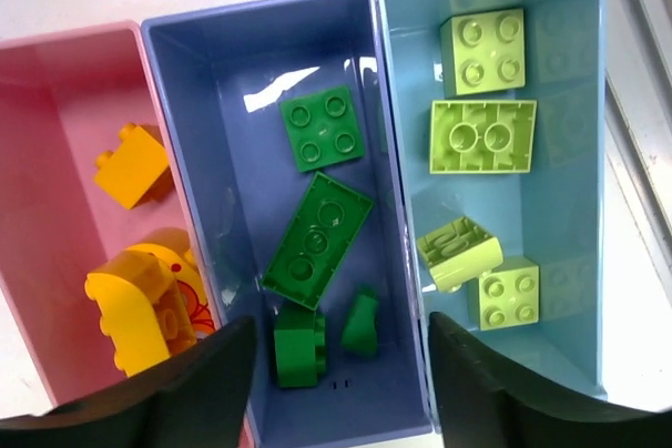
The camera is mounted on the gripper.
On screen, is the orange-yellow brick at (x=131, y=169) positioned down or up compared with the pink bin at (x=72, y=85)? Return JSON.
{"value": "down"}
Is the gripper to the right or left of the dark blue bin at (x=225, y=63) in the image? Return JSON.
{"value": "right"}
State whether the dark blue bin at (x=225, y=63) lies to the right or left of the pink bin at (x=72, y=85) as seen in the image. Return JSON.
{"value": "right"}
